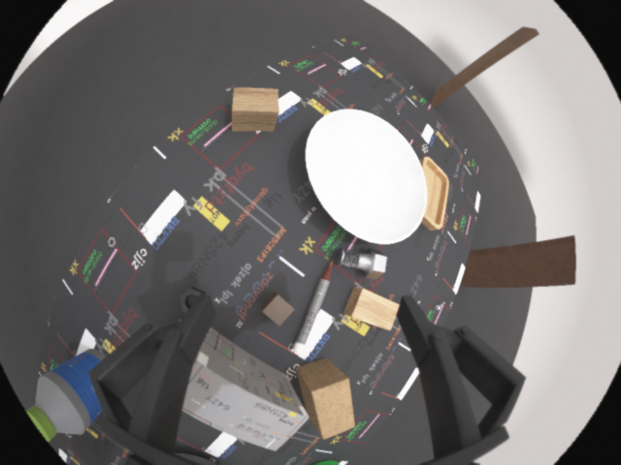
Tell me the distance from the viewpoint to pixel [254, 231]. Answer: 21.7 cm
Estimate depth: the box at pixel [242, 394]. Answer: 11.2 cm
Looking at this photo, what's the depth of the bowl at pixel [366, 175]? Answer: 27.1 cm
Pixel [386, 68] is how far from the camera? Answer: 35.8 cm
What distance separates pixel [213, 371] from the block at pixel [277, 308]? Answer: 8.9 cm
How far is the nut at pixel [185, 300] from where the picture was taken? Answer: 17.3 cm
